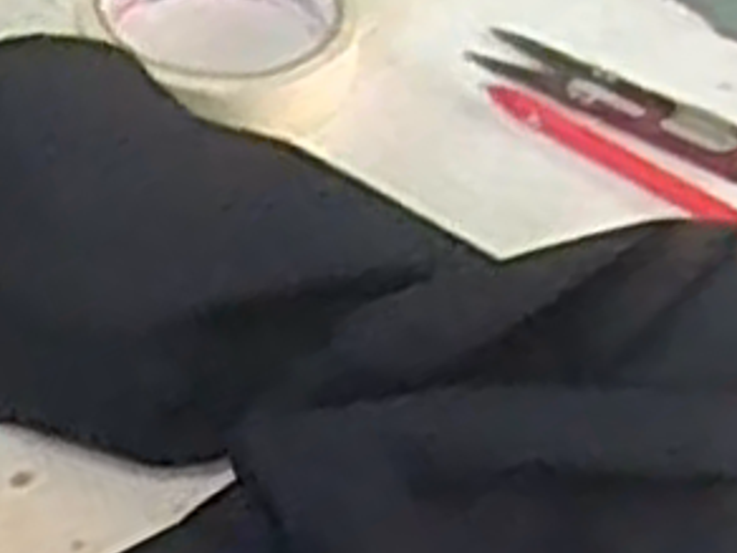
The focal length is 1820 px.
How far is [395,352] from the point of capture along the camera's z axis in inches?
18.41

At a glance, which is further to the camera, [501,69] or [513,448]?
[501,69]

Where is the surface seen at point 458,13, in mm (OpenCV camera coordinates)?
(31, -92, 631)

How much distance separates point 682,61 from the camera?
0.630 meters

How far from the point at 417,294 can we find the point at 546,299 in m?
0.034

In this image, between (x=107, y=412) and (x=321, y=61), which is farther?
(x=321, y=61)

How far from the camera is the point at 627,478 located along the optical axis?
0.454 meters

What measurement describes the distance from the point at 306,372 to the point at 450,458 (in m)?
0.045

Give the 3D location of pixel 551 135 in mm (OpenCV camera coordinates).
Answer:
(59, -45, 581)

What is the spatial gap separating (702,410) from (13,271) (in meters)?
0.182

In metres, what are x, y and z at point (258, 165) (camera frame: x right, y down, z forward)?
(-0.031, -0.031, 0.508)

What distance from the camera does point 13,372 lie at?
476 mm

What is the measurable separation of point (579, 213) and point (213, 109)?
0.115 m

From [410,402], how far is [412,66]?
0.596 feet

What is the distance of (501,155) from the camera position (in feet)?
1.888

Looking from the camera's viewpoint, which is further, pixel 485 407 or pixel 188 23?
pixel 188 23

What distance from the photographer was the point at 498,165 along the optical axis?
0.570 metres

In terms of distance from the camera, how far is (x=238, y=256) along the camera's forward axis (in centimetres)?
48.4

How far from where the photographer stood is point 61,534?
0.459 metres

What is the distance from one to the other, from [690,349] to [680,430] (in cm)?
2.2

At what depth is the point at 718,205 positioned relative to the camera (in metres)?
0.556
